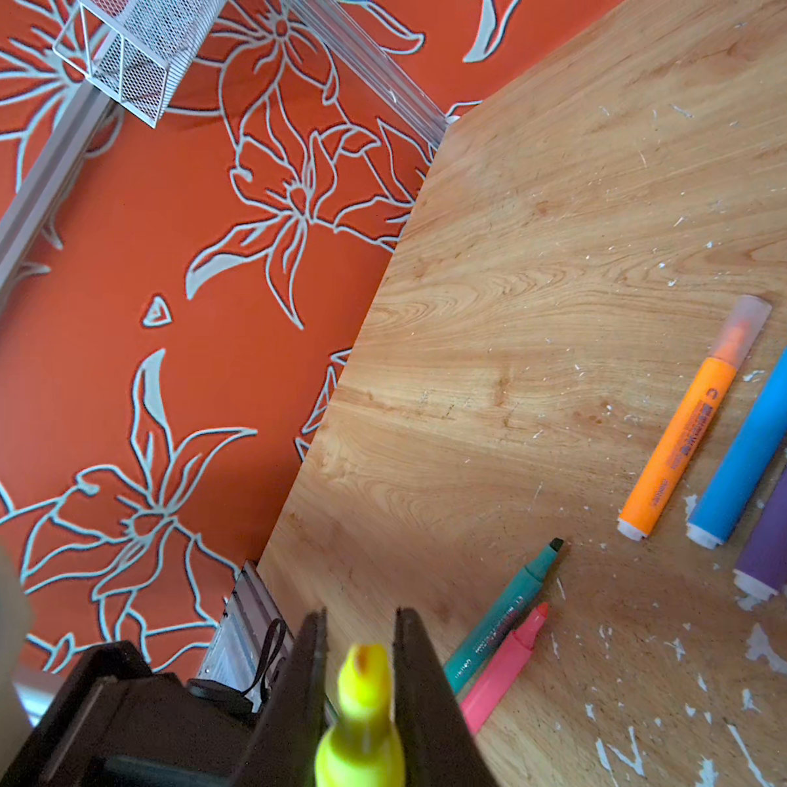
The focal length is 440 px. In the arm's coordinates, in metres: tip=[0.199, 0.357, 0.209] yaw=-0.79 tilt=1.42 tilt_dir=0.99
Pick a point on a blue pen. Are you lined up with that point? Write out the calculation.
Blue pen: pixel (750, 454)
Going straight down, the gripper lands at: (758, 753)
Error right in the image ≈ 0.061 m
Error up in the image ≈ 0.091 m
Image right, in the arm's axes = (cos(yaw), sin(yaw)) = (cos(-0.79), sin(-0.79)) = (0.704, -0.710)
Image up, in the arm's axes = (-sin(yaw), cos(yaw)) = (0.710, 0.704)
Move = error right × image right + error up × image up = 0.061 × (0.704, -0.710) + 0.091 × (0.710, 0.704) = (0.108, 0.021) m
Goal = tip + move = (0.199, 0.357) + (0.108, 0.021) = (0.307, 0.378) m
Length of the move = √(0.108² + 0.021²) = 0.110 m
Lined up (within 0.02 m)? 0.110 ≥ 0.02, so no
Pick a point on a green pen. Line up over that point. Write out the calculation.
Green pen: pixel (518, 597)
Going straight down, the gripper lands at: (758, 753)
Error right in the image ≈ -0.078 m
Error up in the image ≈ 0.080 m
Image right, in the arm's axes = (cos(yaw), sin(yaw)) = (cos(-0.79), sin(-0.79)) = (0.704, -0.710)
Image up, in the arm's axes = (-sin(yaw), cos(yaw)) = (0.710, 0.704)
Move = error right × image right + error up × image up = -0.078 × (0.704, -0.710) + 0.080 × (0.710, 0.704) = (0.002, 0.112) m
Goal = tip + move = (0.199, 0.357) + (0.002, 0.112) = (0.201, 0.469) m
Length of the move = √(0.002² + 0.112²) = 0.112 m
Lined up already (within 0.02 m)? 0.112 ≥ 0.02, so no
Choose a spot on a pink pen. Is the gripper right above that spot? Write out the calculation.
Pink pen: pixel (514, 654)
Going straight down, the gripper lands at: (758, 753)
Error right in the image ≈ -0.091 m
Error up in the image ≈ 0.055 m
Image right, in the arm's axes = (cos(yaw), sin(yaw)) = (cos(-0.79), sin(-0.79)) = (0.704, -0.710)
Image up, in the arm's axes = (-sin(yaw), cos(yaw)) = (0.710, 0.704)
Move = error right × image right + error up × image up = -0.091 × (0.704, -0.710) + 0.055 × (0.710, 0.704) = (-0.025, 0.103) m
Goal = tip + move = (0.199, 0.357) + (-0.025, 0.103) = (0.174, 0.460) m
Length of the move = √((-0.025)² + 0.103²) = 0.106 m
Lined up (within 0.02 m)? 0.106 ≥ 0.02, so no
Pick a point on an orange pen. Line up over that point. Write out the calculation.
Orange pen: pixel (693, 416)
Going straight down, the gripper lands at: (758, 753)
Error right in the image ≈ 0.052 m (as if seen from straight overhead; perspective puts the point's pixel left of the landing spot)
Error up in the image ≈ 0.120 m
Image right, in the arm's axes = (cos(yaw), sin(yaw)) = (cos(-0.79), sin(-0.79)) = (0.704, -0.710)
Image up, in the arm's axes = (-sin(yaw), cos(yaw)) = (0.710, 0.704)
Move = error right × image right + error up × image up = 0.052 × (0.704, -0.710) + 0.120 × (0.710, 0.704) = (0.122, 0.048) m
Goal = tip + move = (0.199, 0.357) + (0.122, 0.048) = (0.321, 0.405) m
Length of the move = √(0.122² + 0.048²) = 0.131 m
Lined up already (within 0.02 m)? 0.131 ≥ 0.02, so no
